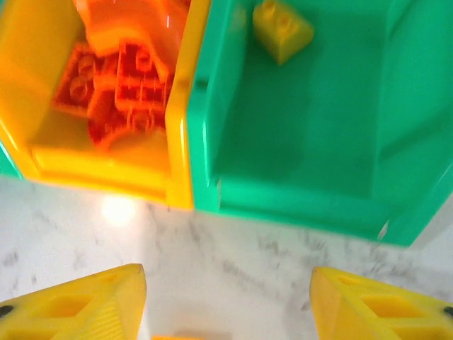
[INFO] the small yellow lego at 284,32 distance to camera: 183 mm
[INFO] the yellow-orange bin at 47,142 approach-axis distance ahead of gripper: 109 mm
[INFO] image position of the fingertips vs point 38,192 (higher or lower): lower
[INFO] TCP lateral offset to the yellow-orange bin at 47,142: left: 124 mm
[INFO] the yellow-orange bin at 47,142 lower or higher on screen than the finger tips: higher
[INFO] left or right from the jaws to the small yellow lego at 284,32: right
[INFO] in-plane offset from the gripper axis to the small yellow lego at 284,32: right: 36 mm / up: 79 mm
